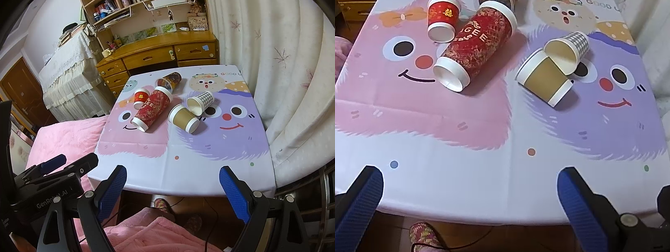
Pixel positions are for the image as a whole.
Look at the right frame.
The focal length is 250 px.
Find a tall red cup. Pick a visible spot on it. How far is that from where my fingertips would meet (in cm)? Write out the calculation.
Where the fingertips would meet: pixel (472, 162), depth ≈ 13.1 cm
Tall red cup: pixel (478, 42), depth ≈ 41.7 cm
Ahead = object depth - fingertip depth = 41.7 - 13.1 = 28.6 cm
Right of the fingertips ≈ 1.0 cm
Down from the fingertips ≈ -12.6 cm
Straight-line distance = sqrt(ahead^2 + right^2 + down^2) = sqrt(28.6^2 + 1.0^2 + (-12.6)^2) = 31.3 cm
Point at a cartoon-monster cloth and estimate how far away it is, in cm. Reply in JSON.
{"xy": [478, 133], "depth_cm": 40.7}
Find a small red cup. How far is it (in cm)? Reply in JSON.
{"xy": [443, 18], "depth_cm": 47.0}
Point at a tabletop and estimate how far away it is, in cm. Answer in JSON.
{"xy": [437, 157], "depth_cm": 38.1}
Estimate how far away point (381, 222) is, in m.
0.910
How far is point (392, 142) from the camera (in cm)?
39.0
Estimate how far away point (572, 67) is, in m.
0.444
